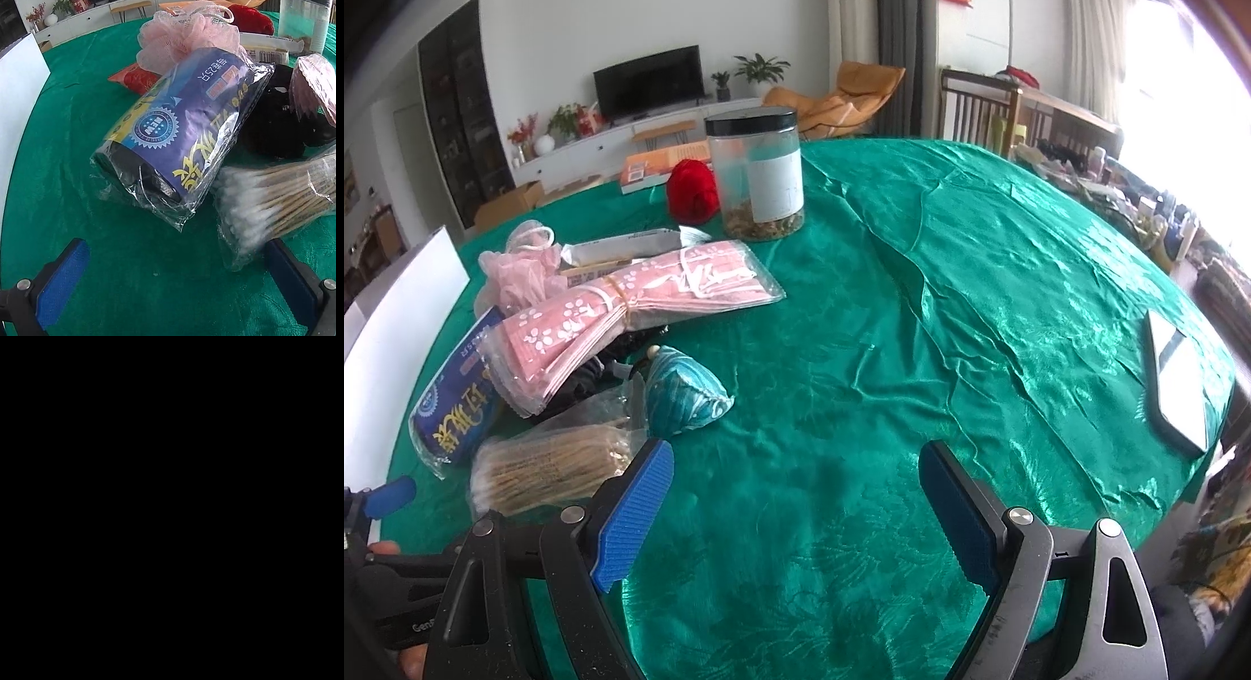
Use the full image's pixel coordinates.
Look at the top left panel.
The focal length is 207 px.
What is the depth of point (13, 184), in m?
0.158
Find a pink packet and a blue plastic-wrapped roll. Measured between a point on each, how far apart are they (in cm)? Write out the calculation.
Pink packet: pixel (324, 94), depth ~ 7.8 cm
Blue plastic-wrapped roll: pixel (183, 138), depth ~ 9.1 cm
Offset in the image plane ~ 7.5 cm
Depth offset = 9.1 - 7.8 = 1.3 cm
Distance = sqrt(offset in the image plane**2 + depth offset**2) = sqrt(7.5**2 + 1.3**2) = 7.6 cm
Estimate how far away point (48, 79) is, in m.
0.281
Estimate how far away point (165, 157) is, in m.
0.087
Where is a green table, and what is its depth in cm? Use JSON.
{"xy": [139, 285], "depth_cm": 10.5}
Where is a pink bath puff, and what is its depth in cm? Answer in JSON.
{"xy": [186, 37], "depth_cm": 13.0}
